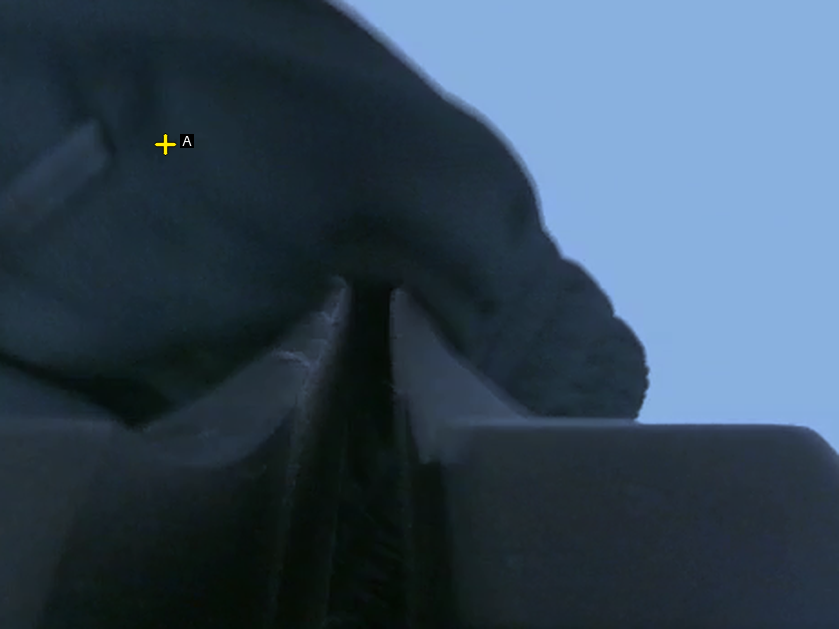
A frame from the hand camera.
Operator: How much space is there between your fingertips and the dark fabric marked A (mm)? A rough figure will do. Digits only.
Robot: 63
